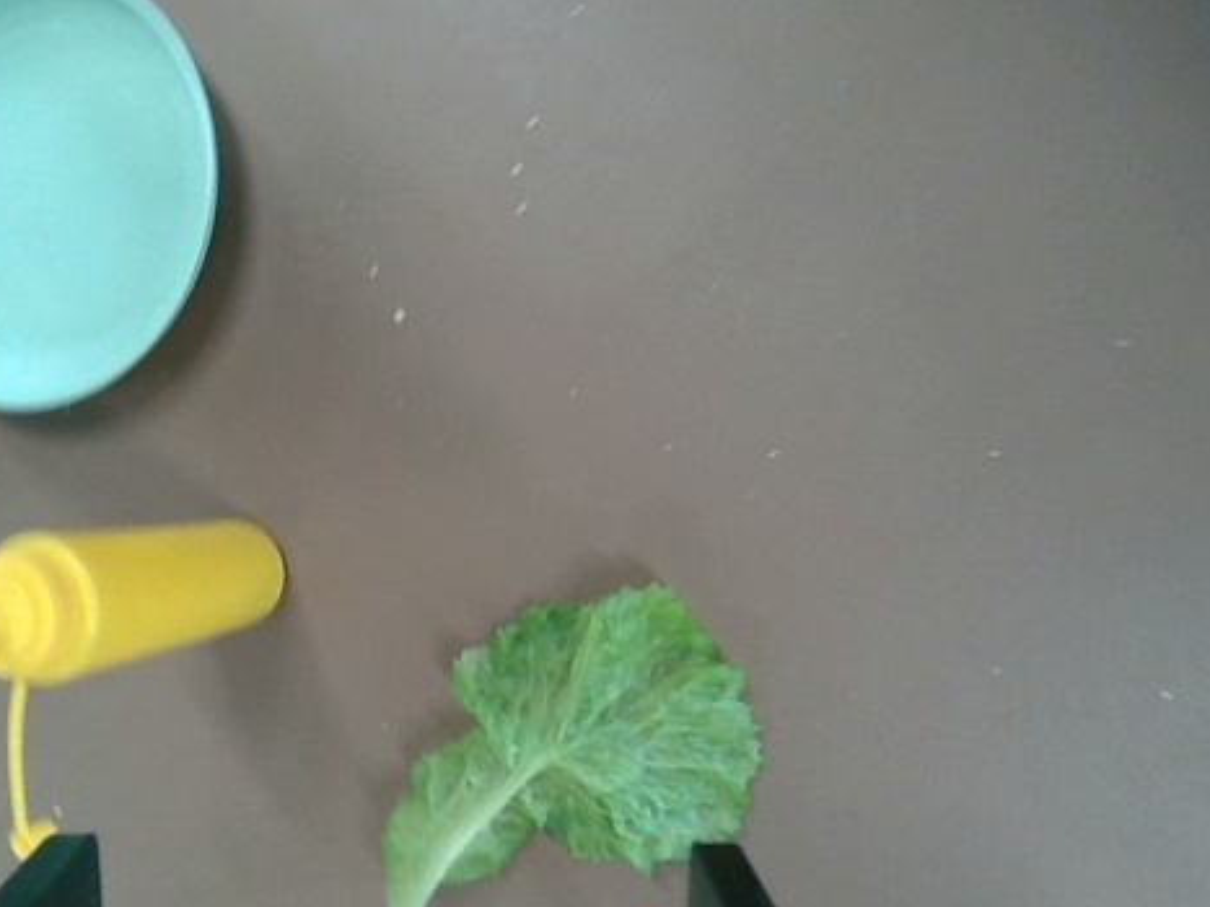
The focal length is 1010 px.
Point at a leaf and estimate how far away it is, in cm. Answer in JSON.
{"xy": [610, 739], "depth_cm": 38.8}
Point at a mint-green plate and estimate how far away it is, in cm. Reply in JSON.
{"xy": [34, 143], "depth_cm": 47.2}
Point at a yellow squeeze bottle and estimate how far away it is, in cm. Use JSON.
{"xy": [53, 610], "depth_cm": 30.6}
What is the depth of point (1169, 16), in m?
0.341
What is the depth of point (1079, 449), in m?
0.355
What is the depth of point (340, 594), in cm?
44.0
